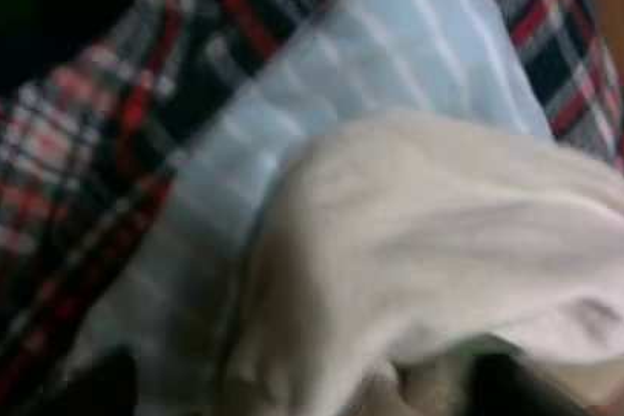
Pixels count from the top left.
Query: In the end effector's frame, what displacement reaches the red-and-blue plaid garment at (x=23, y=175) in cm? Count right and up and forward as positive.
Result: [-8.3, +1.4, +5.8]
Query: how far r the fingers from the pale blue striped cloth at (x=328, y=85)
In cm, please.
Result: 7.2
